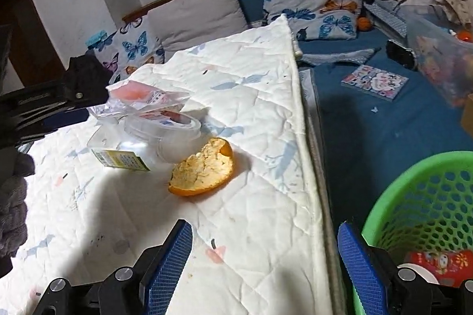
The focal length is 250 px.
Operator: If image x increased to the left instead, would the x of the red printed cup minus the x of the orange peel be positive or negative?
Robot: negative
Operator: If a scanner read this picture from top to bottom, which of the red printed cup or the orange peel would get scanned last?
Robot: the red printed cup
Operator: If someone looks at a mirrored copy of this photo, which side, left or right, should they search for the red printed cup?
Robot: left
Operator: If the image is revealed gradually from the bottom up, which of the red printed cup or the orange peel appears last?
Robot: the orange peel
